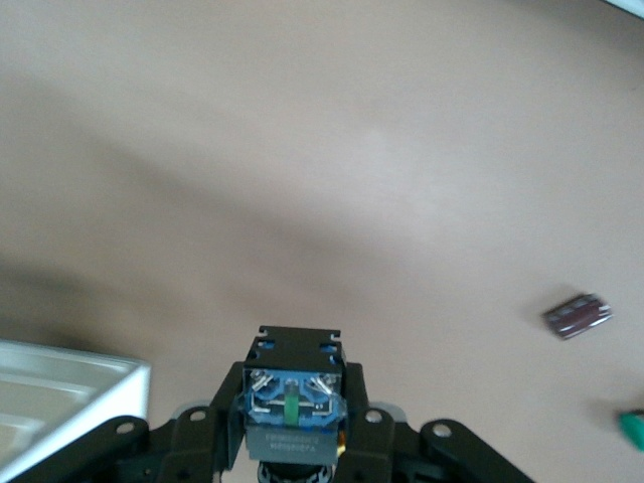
[request] In the real world, how wide is the glossy maroon capacitor? Reply in plain English.
[reply] The breadth of the glossy maroon capacitor is about 1.3 inches.
